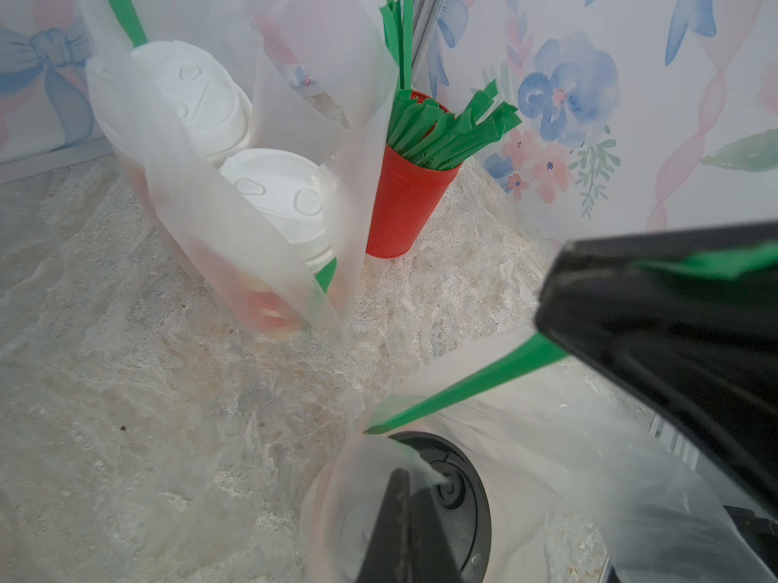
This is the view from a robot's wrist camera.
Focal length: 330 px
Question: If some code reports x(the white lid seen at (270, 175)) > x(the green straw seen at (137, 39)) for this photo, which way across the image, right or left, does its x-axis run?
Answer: right

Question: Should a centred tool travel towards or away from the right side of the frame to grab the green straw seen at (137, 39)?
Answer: away from

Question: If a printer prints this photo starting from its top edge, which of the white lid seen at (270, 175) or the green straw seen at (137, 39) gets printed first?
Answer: the green straw

